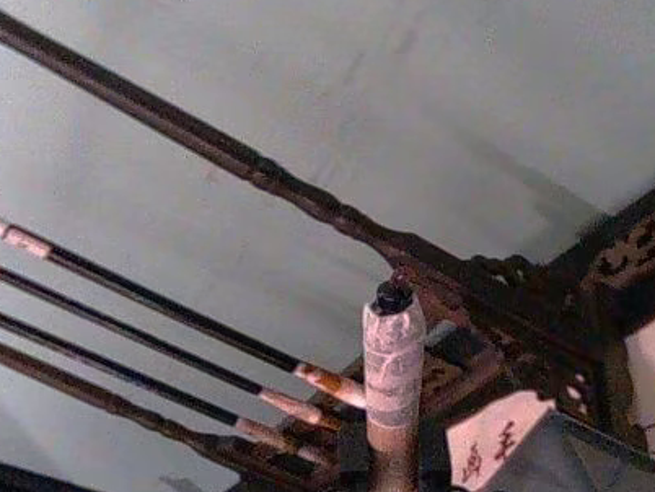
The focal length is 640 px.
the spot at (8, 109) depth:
43.1 centimeters
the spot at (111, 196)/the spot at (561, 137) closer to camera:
the spot at (561, 137)
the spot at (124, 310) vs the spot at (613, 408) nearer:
the spot at (613, 408)
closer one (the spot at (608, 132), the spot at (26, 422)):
the spot at (608, 132)
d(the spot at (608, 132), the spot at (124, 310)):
44.0 centimeters
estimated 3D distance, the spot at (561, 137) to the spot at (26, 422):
78.1 centimeters
